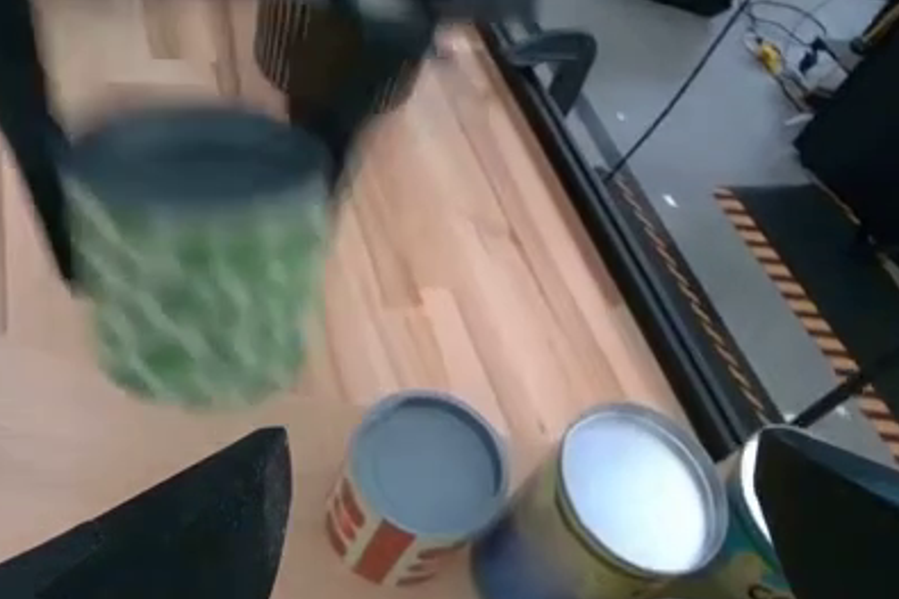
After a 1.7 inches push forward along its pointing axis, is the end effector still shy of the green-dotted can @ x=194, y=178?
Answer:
yes
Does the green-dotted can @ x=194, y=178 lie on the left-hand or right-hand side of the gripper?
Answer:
left
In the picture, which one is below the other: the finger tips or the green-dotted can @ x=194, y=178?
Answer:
the finger tips
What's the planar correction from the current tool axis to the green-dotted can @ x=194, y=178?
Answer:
3.1 inches to the left, 1.0 inches up
